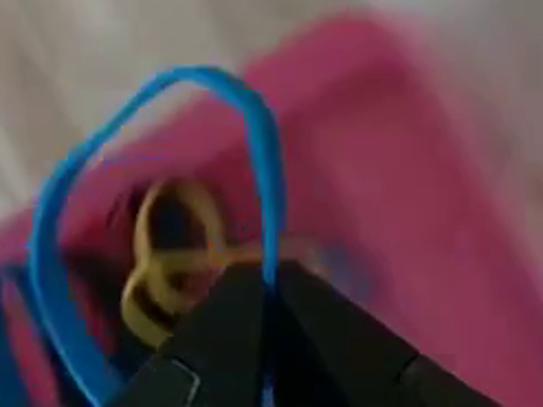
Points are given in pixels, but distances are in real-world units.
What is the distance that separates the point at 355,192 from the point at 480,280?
0.05 meters

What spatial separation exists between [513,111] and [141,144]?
142 millimetres

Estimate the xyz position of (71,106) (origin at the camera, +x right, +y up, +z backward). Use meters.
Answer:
(-0.087, 0.042, -0.301)

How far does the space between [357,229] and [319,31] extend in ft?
0.25

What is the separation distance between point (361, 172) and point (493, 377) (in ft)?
0.29

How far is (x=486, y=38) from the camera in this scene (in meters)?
0.25

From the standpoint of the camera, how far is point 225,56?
279 millimetres

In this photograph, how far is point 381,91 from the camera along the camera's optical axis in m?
0.26

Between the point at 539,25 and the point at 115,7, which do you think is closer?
the point at 539,25

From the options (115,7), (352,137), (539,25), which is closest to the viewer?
(539,25)

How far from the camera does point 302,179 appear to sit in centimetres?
27.6

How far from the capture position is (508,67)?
0.824 ft

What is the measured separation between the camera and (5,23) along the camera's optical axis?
305 mm

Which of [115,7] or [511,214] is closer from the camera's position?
[511,214]

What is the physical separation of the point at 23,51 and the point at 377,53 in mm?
154

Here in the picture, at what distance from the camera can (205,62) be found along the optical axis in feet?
0.92

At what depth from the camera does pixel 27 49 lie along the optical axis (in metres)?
0.30

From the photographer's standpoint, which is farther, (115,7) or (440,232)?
(115,7)

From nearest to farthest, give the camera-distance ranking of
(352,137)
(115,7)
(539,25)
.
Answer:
(539,25) < (352,137) < (115,7)

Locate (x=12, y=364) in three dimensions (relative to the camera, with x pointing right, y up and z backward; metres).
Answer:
(-0.118, -0.073, -0.317)

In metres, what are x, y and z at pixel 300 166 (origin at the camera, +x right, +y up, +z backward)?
(0.010, 0.015, -0.276)

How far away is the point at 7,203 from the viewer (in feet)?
1.04

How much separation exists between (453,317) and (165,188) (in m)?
0.12
